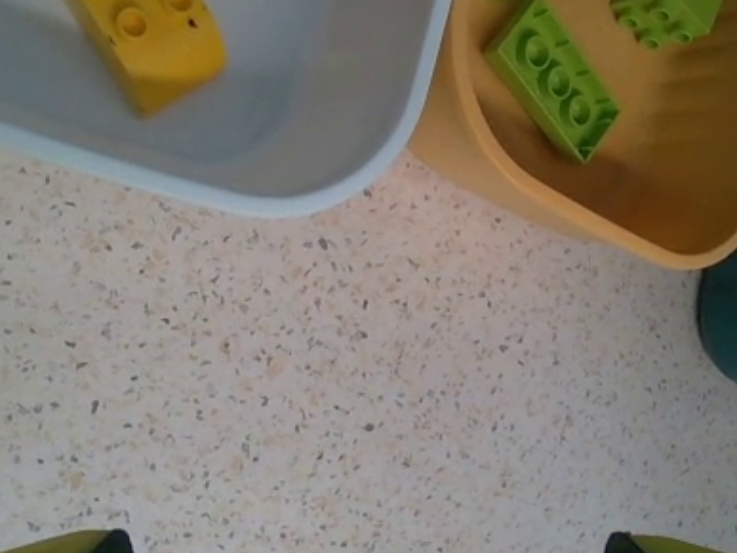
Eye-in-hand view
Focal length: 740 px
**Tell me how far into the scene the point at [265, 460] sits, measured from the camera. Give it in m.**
0.267 metres

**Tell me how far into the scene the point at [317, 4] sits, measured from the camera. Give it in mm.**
262 millimetres

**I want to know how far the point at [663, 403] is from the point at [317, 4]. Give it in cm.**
25.6 centimetres

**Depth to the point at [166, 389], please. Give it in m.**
0.247 metres

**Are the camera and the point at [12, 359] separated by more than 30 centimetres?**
no

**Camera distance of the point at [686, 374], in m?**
0.380 metres

